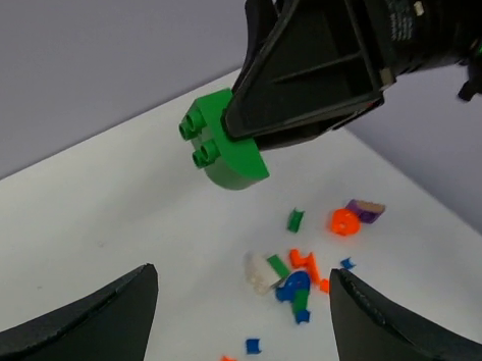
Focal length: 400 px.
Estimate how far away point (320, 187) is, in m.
0.673
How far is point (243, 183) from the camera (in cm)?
19.8
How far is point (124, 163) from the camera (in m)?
0.562
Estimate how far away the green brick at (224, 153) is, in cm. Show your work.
Actual size ≈ 4.8 cm
Edge pixels: (199, 98), (241, 189)
Apparent size = √((241 - 199)² + (189 - 98)²) = 100 px
Depth = focal length · actual size / apparent size = 400 · 4.8 / 100 = 19.2 cm
